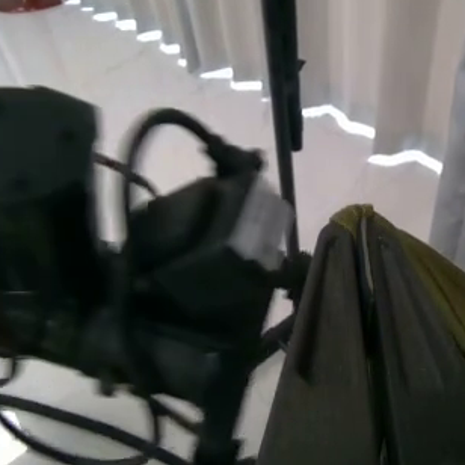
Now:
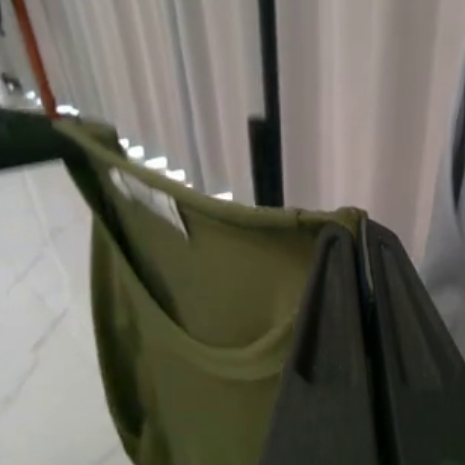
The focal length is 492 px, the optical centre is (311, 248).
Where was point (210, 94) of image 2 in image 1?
out of view
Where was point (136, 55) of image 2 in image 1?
out of view
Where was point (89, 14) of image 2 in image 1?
out of view
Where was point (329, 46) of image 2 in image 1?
out of view
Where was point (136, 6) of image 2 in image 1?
out of view
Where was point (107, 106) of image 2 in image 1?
out of view
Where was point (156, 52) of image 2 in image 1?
out of view
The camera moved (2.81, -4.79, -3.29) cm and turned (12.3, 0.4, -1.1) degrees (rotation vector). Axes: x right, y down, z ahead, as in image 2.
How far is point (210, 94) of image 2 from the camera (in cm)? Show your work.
In image 1: out of view, so can't triangulate
Depth by eye ≈ 189.1 cm
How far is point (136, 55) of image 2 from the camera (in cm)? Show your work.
In image 1: out of view, so can't triangulate
Depth by eye ≈ 217.5 cm
